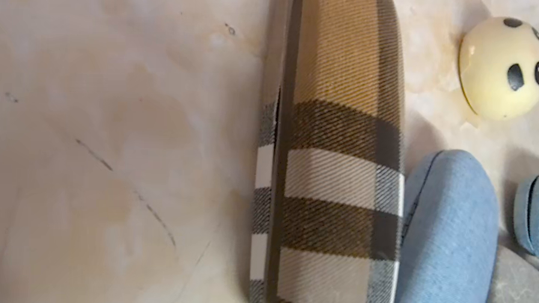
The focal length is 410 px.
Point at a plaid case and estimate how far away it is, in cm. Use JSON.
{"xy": [328, 180], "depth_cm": 14.0}
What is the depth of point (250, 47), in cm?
17.3
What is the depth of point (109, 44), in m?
0.136
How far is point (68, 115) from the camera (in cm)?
12.6
